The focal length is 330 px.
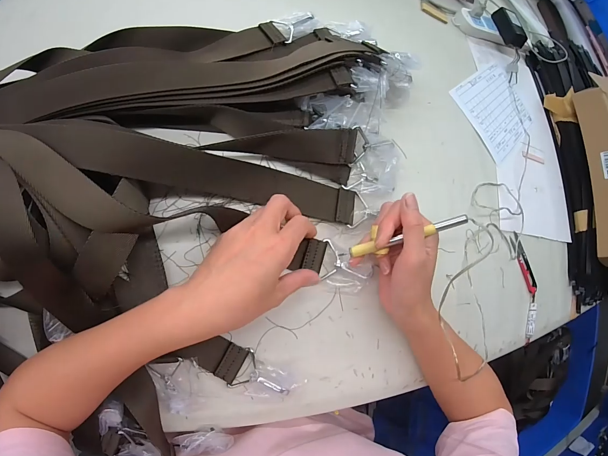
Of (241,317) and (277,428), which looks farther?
(277,428)

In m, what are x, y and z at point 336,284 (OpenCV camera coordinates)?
(0.036, 0.061, 0.352)

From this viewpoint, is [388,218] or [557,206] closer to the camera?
[388,218]

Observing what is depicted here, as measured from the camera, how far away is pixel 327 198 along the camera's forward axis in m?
0.36

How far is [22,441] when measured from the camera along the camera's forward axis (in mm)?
150

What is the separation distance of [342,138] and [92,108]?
26.9cm

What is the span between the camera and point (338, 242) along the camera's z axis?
0.36 m

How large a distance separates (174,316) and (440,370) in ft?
0.96

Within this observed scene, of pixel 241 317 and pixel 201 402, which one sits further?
pixel 201 402

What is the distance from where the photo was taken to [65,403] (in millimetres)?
201

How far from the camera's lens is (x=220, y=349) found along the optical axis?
31.1 cm

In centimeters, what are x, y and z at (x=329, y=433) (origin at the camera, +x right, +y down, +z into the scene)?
(3.8, 23.6, 32.9)

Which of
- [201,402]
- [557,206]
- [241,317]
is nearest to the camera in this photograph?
[241,317]

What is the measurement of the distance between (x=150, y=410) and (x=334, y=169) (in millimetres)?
324

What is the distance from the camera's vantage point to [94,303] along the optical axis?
0.26 m

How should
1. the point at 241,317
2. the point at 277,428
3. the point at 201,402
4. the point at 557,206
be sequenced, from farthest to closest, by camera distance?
1. the point at 557,206
2. the point at 277,428
3. the point at 201,402
4. the point at 241,317

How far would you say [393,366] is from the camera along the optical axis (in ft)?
1.18

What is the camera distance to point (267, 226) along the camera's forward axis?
0.28 meters

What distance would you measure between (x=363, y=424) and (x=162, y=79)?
1.819 ft

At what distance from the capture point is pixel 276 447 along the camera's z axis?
29.7 cm

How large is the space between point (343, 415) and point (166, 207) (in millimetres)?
382

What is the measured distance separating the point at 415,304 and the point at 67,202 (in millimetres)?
332

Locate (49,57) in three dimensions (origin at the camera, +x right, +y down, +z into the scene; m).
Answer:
(-0.302, -0.219, 0.277)
